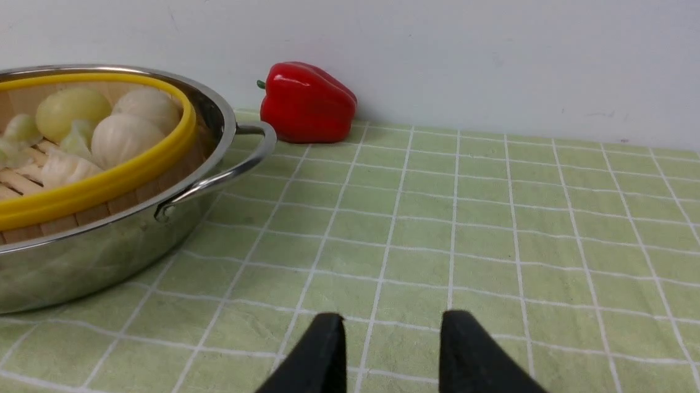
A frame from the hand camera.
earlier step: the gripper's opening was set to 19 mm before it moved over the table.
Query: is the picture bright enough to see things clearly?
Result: yes, it's well lit
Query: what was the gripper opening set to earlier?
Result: 19 mm
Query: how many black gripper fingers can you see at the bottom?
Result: there are two.
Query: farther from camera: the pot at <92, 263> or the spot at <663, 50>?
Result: The spot at <663, 50>
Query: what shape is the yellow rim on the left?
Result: round, like a ring
